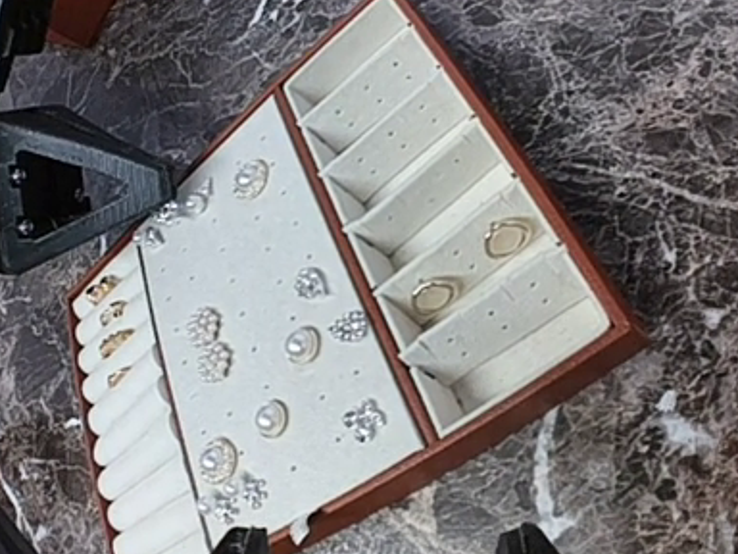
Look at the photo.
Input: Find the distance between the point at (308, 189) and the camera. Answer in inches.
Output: ~8.6 inches.
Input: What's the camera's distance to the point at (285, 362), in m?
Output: ~0.205 meters.
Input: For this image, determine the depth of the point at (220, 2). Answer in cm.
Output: ~33.2 centimeters.
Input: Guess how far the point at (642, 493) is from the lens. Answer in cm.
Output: ~15.4 centimeters.
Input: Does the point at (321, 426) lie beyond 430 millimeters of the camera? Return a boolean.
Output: False
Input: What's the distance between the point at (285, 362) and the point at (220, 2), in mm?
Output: ~224 millimeters.
